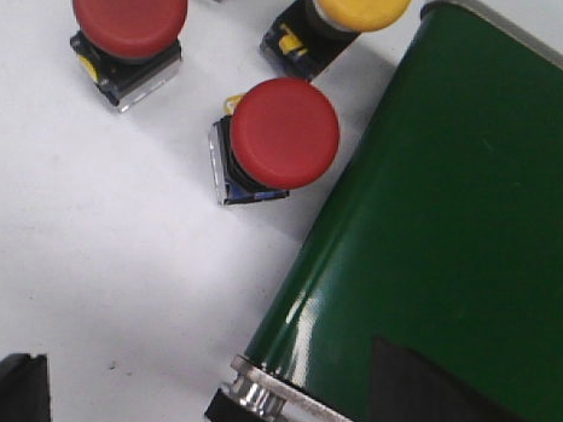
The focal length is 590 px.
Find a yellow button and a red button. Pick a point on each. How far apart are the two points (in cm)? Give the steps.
Yellow button: at (359, 10), depth ≈ 20.8 cm
Red button: at (284, 131), depth ≈ 20.2 cm
Difference in the image plane ≈ 5.1 cm
Depth difference = 20.8 - 20.2 = 0.6 cm
Straight-line distance = √(difference in the image plane² + depth difference²) = √(5.1² + 0.6²) = 5.1 cm
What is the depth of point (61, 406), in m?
0.264
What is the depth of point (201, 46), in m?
0.277
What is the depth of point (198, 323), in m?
0.273
